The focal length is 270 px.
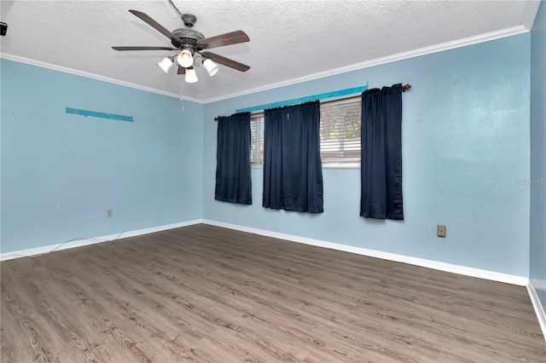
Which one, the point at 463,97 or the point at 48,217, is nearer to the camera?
the point at 463,97

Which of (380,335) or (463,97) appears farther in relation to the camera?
(463,97)

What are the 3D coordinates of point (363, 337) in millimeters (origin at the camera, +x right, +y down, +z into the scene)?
(586, 1013, 1751)

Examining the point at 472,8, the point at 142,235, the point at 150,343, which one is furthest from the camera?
the point at 142,235

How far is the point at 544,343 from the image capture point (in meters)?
1.68

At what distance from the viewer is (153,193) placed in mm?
4613

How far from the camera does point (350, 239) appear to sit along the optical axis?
11.7 feet

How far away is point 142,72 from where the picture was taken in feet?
12.4

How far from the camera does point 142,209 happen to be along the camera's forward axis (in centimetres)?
447

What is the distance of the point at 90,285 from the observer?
2514 mm

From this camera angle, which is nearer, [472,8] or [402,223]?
[472,8]

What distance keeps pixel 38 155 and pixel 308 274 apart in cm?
365

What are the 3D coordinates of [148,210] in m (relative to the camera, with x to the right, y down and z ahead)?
(-2.10, 0.50, 4.55)

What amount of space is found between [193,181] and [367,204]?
3321 millimetres

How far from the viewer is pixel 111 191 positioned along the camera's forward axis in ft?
13.4

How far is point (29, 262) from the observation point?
124 inches

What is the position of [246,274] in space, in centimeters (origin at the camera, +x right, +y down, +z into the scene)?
(-27, 98, 281)

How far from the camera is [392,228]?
3.24 m

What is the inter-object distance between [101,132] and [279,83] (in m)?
2.77

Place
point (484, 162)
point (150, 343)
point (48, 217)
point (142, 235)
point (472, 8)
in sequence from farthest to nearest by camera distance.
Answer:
point (142, 235), point (48, 217), point (484, 162), point (472, 8), point (150, 343)

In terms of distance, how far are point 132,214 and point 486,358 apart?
451 centimetres

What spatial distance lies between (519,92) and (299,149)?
243cm

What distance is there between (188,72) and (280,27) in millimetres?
960
